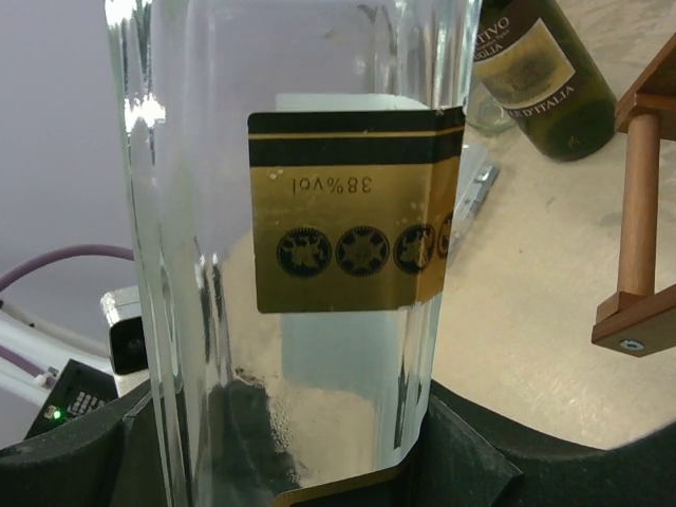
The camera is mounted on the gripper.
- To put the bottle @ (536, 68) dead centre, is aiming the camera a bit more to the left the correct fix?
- No
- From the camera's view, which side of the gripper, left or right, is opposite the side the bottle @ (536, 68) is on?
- Left
